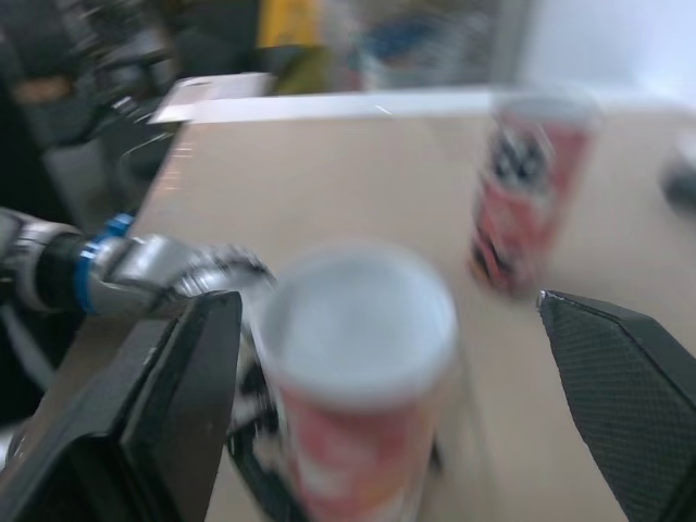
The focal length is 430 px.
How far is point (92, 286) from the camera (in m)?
0.319
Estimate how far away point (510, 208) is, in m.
0.324
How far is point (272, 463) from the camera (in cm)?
23.2
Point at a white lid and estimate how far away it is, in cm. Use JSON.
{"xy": [356, 326], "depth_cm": 15.5}
